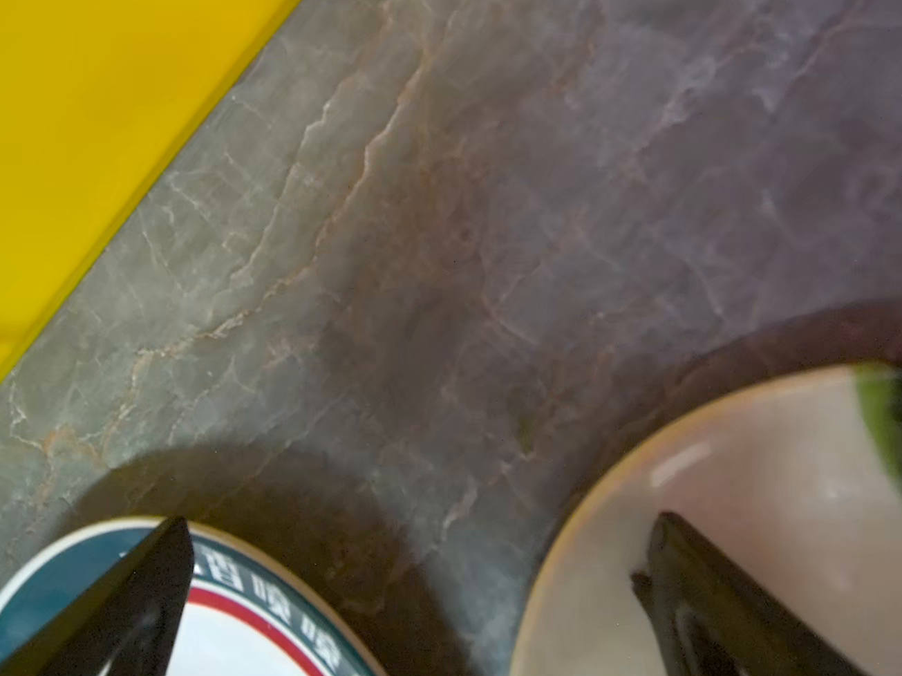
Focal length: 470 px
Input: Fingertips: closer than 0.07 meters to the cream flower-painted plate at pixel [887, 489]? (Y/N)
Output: N
